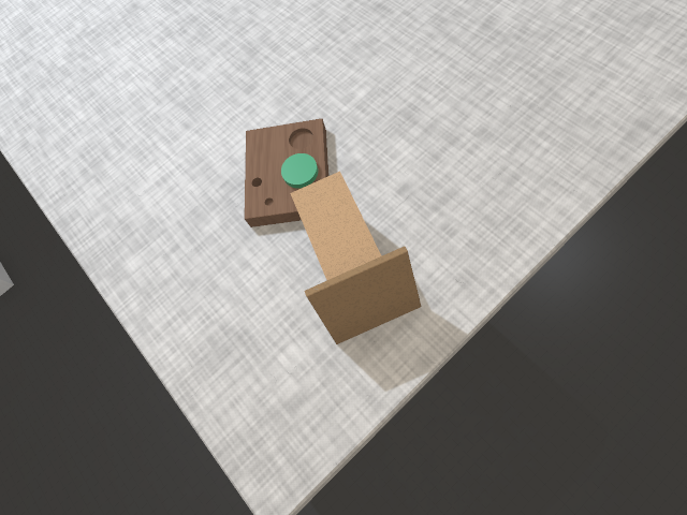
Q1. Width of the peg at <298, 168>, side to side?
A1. about 4 cm

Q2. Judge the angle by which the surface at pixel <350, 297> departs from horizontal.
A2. about 76 degrees

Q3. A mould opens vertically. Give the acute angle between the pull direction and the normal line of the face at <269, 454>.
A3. about 0 degrees

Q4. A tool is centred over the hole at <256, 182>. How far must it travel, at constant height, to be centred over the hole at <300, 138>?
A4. about 7 cm

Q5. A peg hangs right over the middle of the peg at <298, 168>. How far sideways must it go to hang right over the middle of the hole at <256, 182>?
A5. about 5 cm

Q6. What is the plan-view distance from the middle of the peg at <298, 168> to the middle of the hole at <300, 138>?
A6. about 4 cm

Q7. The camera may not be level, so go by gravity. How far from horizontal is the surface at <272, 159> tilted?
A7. about 0 degrees

